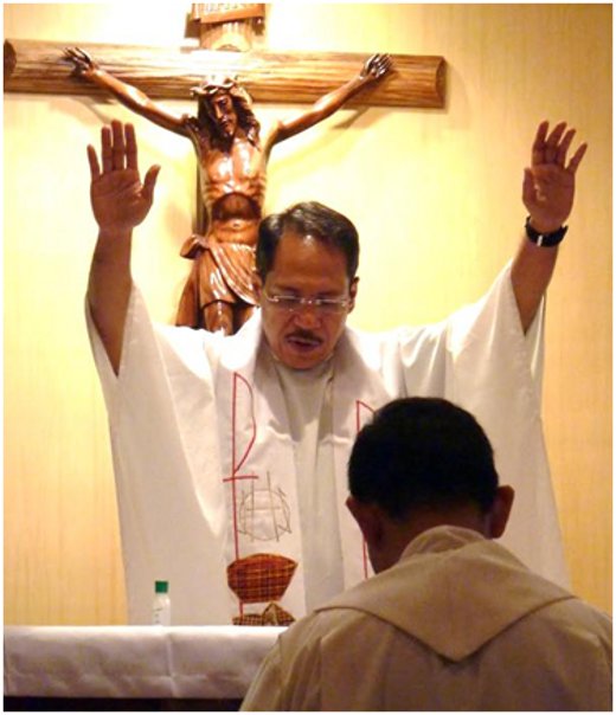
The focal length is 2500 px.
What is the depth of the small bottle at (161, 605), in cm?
526.9
